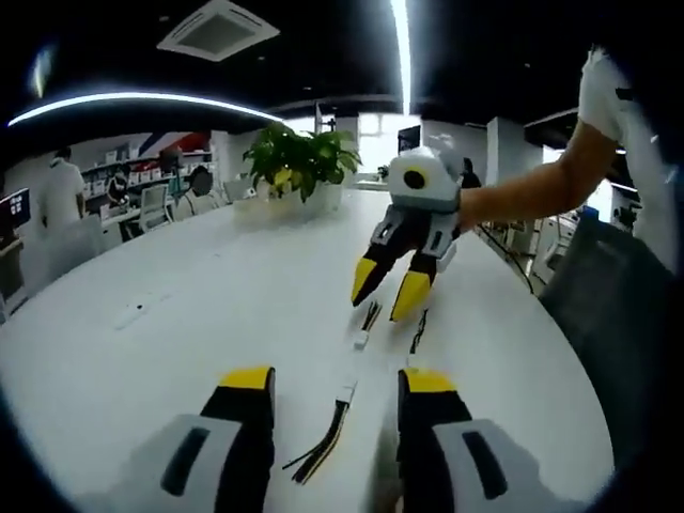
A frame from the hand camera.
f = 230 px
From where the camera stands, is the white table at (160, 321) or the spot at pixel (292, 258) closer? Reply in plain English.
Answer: Between the white table at (160, 321) and the spot at pixel (292, 258), the one that comes first in depth is the white table at (160, 321).
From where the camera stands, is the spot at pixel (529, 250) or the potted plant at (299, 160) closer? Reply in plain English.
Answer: Between the spot at pixel (529, 250) and the potted plant at (299, 160), the one that comes first in depth is the potted plant at (299, 160).
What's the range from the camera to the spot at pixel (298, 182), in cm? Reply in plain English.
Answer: From the lens, the spot at pixel (298, 182) is about 58.8 centimeters away.
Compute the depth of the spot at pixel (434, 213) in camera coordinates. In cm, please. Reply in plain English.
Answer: The spot at pixel (434, 213) sits 23.2 centimeters from the camera.
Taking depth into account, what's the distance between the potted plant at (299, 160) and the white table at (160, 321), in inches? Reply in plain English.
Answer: The real-world distance between the potted plant at (299, 160) and the white table at (160, 321) is approximately 21.3 inches.
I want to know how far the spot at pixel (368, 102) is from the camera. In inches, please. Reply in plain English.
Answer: The spot at pixel (368, 102) is at a depth of 181.6 inches.
